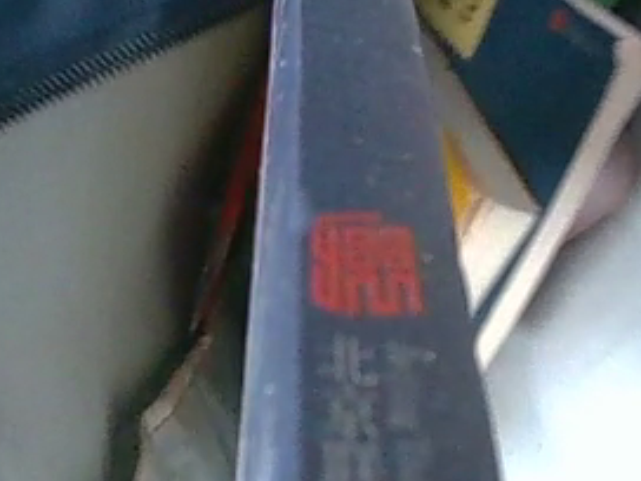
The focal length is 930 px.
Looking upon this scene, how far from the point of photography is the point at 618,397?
351 mm

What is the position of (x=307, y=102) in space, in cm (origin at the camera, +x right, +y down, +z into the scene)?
(-0.1, -1.1, 7.1)

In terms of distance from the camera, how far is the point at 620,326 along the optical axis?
1.165 ft

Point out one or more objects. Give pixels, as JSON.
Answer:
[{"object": "books", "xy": [557, 81]}]

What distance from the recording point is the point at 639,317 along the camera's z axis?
0.35m

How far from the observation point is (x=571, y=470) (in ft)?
1.19

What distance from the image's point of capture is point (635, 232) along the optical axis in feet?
1.14

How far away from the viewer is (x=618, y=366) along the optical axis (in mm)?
354

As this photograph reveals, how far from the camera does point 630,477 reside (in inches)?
13.32

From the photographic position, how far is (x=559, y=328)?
38.0 centimetres
